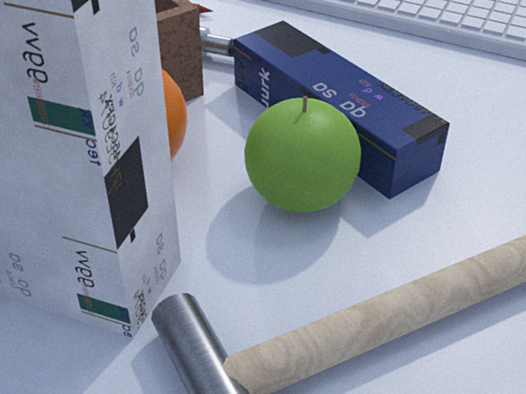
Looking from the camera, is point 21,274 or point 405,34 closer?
point 21,274

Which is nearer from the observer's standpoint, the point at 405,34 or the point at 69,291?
the point at 69,291

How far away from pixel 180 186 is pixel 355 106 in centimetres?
13.0

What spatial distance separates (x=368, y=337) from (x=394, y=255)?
8.3 cm

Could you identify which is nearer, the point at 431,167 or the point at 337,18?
the point at 431,167

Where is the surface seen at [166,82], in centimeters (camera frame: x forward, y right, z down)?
(46.8, -6.2, -7.3)

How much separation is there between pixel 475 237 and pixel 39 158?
0.271m

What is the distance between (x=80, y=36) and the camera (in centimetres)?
27.8

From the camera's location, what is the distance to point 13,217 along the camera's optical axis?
0.367m

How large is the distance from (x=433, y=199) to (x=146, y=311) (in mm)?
204

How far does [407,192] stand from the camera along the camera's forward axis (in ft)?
1.610

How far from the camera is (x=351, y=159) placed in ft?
1.452

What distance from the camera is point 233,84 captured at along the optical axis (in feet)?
1.930

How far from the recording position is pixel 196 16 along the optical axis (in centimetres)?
52.9

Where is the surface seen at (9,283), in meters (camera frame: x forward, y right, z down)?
(0.409, -0.142, 0.048)

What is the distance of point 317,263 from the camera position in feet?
1.451

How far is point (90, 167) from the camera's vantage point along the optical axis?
0.322 metres
